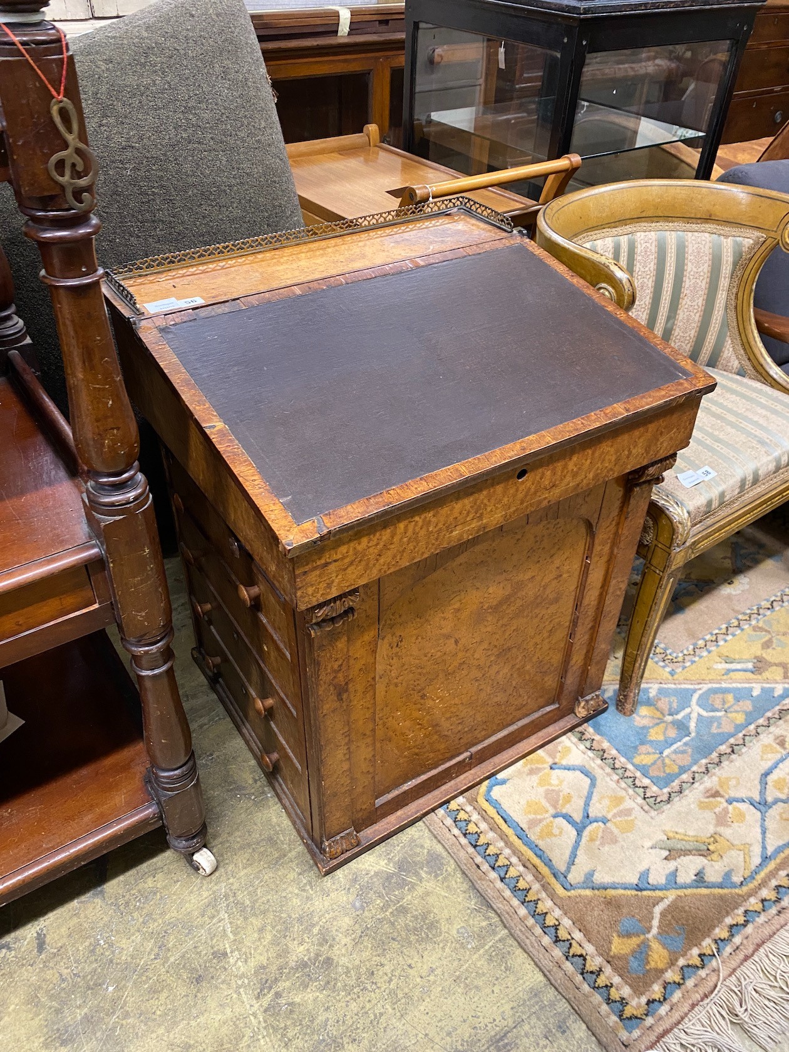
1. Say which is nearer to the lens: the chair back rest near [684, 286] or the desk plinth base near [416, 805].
The desk plinth base
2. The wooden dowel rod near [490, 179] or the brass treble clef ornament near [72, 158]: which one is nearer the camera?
The brass treble clef ornament
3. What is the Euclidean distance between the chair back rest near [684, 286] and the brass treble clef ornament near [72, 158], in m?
Around 1.35 m
